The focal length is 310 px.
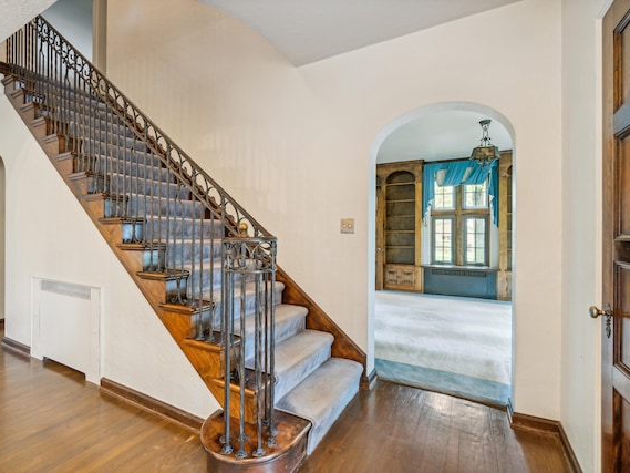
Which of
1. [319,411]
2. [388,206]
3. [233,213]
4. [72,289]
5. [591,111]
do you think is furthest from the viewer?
[388,206]

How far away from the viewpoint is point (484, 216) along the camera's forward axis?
681 centimetres

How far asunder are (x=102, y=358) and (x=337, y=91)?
9.83 feet

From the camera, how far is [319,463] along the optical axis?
1730 mm

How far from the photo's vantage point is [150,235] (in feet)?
7.73

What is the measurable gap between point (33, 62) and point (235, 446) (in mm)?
4653

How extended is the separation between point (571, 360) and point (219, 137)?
3454 mm

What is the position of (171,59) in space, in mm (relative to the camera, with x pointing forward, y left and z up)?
(3765, 1802, 2212)

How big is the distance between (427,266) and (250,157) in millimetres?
5278

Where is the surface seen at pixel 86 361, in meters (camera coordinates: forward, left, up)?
(2.59, 1.98, -1.08)

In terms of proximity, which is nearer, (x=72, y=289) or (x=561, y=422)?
(x=561, y=422)

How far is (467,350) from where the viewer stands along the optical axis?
3.47 metres

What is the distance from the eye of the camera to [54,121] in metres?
2.89

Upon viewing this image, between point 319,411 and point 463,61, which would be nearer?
point 319,411

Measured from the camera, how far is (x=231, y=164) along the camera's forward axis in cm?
328

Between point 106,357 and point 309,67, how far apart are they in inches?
119

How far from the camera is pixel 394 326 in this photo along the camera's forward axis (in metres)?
4.45

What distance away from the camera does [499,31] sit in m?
2.14

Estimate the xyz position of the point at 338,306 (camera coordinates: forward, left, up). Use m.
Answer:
(2.73, -0.20, -0.62)

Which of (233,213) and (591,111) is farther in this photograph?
(233,213)

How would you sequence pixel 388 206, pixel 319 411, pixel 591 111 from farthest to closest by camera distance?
pixel 388 206, pixel 319 411, pixel 591 111

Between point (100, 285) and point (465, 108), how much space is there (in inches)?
127

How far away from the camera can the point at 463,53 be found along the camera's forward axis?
2.25 m
